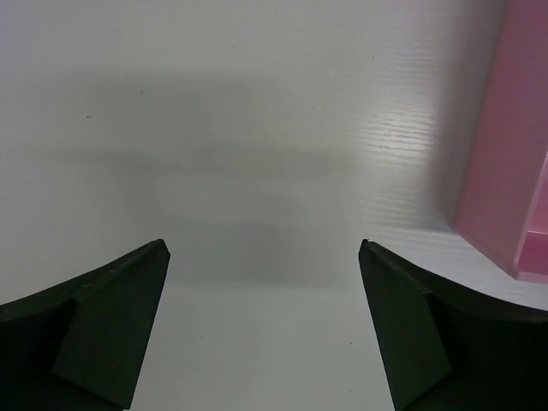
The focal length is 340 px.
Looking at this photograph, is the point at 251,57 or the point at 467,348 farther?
the point at 251,57

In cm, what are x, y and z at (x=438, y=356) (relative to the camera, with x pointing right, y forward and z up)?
(3.8, 7.8, -3.5)

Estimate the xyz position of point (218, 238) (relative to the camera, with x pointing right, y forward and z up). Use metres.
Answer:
(-0.041, 0.236, -0.023)

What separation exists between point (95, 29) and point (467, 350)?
0.259 metres

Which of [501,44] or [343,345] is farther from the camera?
[343,345]

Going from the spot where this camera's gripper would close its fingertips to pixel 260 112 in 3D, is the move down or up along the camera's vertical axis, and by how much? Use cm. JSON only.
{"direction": "up", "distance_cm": 7.8}

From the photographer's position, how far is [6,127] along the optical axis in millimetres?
238

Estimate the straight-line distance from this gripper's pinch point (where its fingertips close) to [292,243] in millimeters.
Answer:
83

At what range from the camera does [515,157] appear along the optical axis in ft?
0.504

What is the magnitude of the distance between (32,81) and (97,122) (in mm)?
53

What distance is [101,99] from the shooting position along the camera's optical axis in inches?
8.86

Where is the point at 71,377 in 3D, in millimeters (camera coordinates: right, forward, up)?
(-50, 80, -42)

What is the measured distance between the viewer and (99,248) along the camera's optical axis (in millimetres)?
250

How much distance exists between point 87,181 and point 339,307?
7.91 inches

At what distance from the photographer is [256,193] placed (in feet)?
0.740

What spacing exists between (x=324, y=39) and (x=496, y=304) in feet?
0.576

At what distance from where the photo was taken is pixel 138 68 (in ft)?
0.714

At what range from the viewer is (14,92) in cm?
23.2

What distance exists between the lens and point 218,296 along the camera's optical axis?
246mm

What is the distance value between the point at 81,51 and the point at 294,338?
0.246m

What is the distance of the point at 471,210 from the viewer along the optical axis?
193mm

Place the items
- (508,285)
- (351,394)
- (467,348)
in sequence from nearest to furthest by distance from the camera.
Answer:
(467,348)
(508,285)
(351,394)

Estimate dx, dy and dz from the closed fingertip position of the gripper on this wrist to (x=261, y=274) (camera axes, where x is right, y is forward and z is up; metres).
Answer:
(-0.004, 0.088, -0.030)

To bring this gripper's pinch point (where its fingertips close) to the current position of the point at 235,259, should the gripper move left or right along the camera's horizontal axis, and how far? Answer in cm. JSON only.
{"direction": "left", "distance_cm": 2.3}

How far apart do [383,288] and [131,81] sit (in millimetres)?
202

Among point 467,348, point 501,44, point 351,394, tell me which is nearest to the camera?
point 467,348

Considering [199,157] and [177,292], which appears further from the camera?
[177,292]
